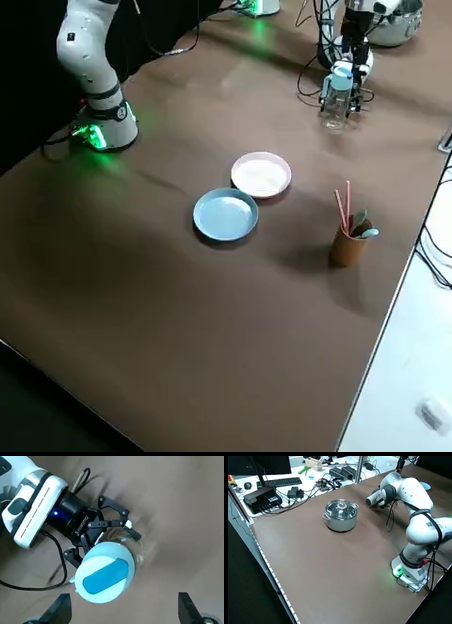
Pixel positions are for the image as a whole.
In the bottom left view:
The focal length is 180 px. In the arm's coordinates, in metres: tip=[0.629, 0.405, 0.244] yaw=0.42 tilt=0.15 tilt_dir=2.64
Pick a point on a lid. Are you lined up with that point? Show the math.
Lid: pixel (105, 572)
Going straight down, the gripper lands at: (134, 574)
Error right in the image ≈ -0.028 m
Error up in the image ≈ 0.010 m
Image right, in the arm's axes = (cos(yaw), sin(yaw)) = (cos(0.42), sin(0.42)) = (0.913, 0.408)
Image up, in the arm's axes = (-sin(yaw), cos(yaw)) = (-0.408, 0.913)
Move = error right × image right + error up × image up = -0.028 × (0.913, 0.408) + 0.010 × (-0.408, 0.913) = (-0.030, -0.002) m
Goal = tip + move = (0.629, 0.405) + (-0.030, -0.002) = (0.599, 0.403) m
Length of the move = √((-0.030)² + (-0.002)²) = 0.030 m
Lined up (within 0.02 m)? 0.030 ≥ 0.02, so no
